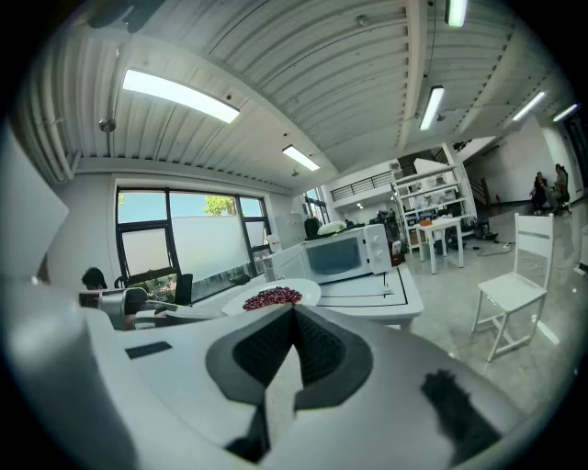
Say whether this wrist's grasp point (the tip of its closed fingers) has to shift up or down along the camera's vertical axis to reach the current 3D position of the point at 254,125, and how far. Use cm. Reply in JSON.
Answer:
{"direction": "up", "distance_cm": 171.8}

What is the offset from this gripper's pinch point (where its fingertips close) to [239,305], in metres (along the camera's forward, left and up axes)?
(0.089, 0.083, -0.056)

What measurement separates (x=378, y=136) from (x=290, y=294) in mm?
3689

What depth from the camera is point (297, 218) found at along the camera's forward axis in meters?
4.27

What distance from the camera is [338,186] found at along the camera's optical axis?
453.6 cm

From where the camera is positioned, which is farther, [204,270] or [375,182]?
[375,182]

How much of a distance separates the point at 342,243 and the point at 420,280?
191.7 centimetres

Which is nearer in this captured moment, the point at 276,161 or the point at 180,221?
the point at 180,221

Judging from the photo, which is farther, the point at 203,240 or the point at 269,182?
the point at 269,182

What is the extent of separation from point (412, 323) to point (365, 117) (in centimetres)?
297.6

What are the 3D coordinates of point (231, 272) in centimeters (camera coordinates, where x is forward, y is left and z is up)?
(285.2, 145.0, -80.5)

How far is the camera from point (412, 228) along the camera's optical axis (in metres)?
2.72

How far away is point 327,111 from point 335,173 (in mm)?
2317

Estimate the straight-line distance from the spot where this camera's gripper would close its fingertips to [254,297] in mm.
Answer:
134

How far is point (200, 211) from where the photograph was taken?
8.363 ft

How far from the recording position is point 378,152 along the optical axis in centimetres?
317.8

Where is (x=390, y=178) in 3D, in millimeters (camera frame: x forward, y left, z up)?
(3838, -3055, 1880)

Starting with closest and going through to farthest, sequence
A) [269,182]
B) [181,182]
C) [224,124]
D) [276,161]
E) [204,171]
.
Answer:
[224,124] < [181,182] < [204,171] < [276,161] < [269,182]

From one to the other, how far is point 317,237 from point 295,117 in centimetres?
210.5

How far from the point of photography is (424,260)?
2.15m

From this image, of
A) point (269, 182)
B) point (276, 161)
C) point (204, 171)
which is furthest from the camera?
point (269, 182)

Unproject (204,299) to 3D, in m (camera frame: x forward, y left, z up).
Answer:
(2.091, 1.653, -1.147)

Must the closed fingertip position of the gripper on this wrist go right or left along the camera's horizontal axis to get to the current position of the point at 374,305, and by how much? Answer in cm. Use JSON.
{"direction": "right", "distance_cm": 27.2}

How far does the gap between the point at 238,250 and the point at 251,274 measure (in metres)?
0.70

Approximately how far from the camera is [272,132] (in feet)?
6.47

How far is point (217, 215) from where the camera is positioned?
286.2 centimetres

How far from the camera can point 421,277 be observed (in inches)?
64.50
